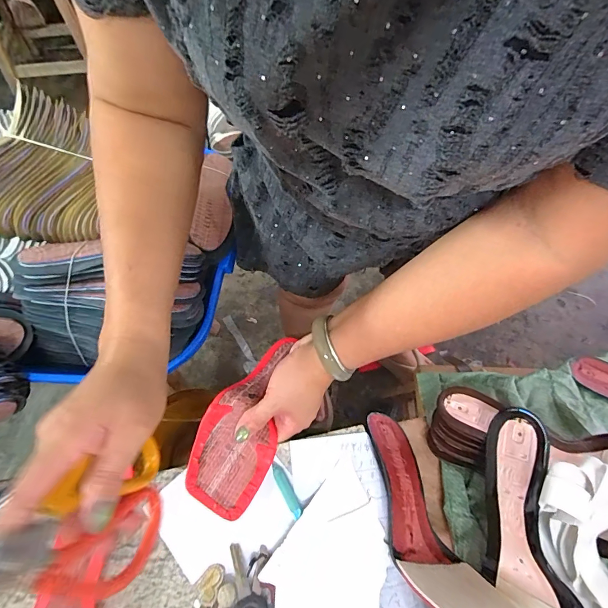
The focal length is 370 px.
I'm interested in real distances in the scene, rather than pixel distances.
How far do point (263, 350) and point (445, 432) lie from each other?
0.881 meters

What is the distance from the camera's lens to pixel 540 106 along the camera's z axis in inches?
6.24

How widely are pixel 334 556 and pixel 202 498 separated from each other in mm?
138

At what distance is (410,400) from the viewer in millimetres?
1009

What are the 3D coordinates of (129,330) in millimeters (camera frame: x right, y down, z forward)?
(-128, 20, 274)

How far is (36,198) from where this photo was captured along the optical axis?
1.716 feet

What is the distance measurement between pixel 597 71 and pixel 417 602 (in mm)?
418

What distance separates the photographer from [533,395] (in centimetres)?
47.3

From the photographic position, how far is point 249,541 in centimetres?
36.2

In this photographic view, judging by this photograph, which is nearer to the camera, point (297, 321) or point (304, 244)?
point (304, 244)

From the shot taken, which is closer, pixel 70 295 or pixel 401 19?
pixel 401 19

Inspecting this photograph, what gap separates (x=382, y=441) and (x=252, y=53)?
39.2 centimetres

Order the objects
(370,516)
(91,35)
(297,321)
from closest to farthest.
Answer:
(91,35), (370,516), (297,321)

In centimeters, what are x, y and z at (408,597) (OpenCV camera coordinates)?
(9.6, 26.9, 34.3)

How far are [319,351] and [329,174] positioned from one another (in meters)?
0.167

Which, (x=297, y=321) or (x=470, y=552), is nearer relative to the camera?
(x=470, y=552)

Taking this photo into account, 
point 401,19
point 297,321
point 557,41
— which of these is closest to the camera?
point 557,41

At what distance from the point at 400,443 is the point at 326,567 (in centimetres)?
15.2

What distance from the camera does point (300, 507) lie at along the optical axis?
0.366 meters

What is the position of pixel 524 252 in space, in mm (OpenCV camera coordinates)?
(155, -37, 263)

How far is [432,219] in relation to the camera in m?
0.318

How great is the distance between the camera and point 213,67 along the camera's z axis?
0.656 feet

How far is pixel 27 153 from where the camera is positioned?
0.530 metres
